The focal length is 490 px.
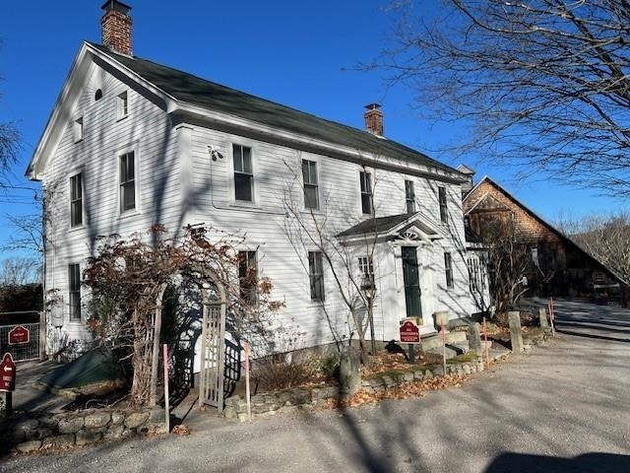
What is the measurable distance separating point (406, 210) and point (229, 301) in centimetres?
1005

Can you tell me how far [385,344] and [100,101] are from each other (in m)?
10.8

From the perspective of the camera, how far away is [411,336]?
1058 cm

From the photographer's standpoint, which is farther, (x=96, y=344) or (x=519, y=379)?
(x=96, y=344)

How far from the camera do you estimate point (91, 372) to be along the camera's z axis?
1107cm

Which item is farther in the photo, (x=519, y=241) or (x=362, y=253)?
(x=519, y=241)

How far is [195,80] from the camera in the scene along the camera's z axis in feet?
54.2

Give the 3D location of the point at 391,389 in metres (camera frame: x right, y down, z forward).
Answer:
(1.48, 2.97, 9.58)

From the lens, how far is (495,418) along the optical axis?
766 cm

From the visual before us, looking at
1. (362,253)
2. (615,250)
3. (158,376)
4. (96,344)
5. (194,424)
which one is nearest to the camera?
(194,424)

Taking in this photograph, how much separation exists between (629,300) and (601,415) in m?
19.9

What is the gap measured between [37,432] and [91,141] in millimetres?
9610

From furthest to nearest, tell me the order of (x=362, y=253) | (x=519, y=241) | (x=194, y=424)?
(x=519, y=241), (x=362, y=253), (x=194, y=424)

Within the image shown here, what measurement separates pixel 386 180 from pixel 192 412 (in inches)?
433

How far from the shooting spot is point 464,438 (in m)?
6.80

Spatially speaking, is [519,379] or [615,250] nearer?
[519,379]

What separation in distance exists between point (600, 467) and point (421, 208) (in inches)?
542

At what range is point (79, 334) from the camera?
14.2m

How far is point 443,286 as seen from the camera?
18375mm

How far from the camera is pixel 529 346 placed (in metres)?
14.0

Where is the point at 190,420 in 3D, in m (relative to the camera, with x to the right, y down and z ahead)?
(-2.09, 3.09, 8.30)

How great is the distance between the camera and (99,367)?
1118 cm

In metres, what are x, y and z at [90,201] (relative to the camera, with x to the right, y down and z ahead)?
(-6.47, -1.00, 14.19)
